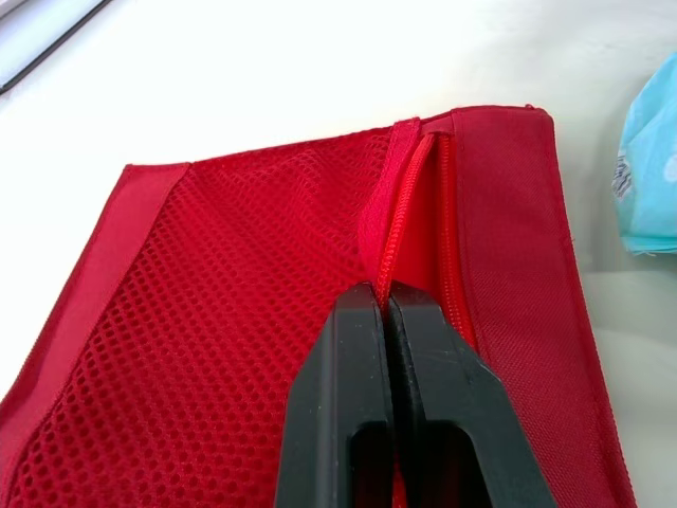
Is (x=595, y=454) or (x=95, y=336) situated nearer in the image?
(x=595, y=454)

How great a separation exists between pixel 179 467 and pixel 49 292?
11.7 cm

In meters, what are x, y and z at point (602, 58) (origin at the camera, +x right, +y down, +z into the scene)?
(0.109, -0.081, 0.168)

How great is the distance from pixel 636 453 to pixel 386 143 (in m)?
0.112

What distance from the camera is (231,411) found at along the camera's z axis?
0.352 ft

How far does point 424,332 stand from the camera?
69 mm

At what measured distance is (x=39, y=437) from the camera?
0.370ft

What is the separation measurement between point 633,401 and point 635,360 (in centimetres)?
1.1

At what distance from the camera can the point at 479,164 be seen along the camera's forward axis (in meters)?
0.126

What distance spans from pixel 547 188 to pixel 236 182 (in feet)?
0.367

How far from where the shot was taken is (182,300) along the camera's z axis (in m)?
0.135

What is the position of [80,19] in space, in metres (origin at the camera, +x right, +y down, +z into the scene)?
(-0.235, -0.214, 0.370)

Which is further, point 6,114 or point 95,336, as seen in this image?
point 6,114

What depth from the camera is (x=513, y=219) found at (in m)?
0.118

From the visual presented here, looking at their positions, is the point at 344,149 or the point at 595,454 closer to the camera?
the point at 595,454

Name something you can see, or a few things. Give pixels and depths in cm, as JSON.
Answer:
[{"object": "raised zip", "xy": [398, 224], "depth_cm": 10.6}]

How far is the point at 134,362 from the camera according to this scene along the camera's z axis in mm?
122

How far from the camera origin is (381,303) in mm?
87
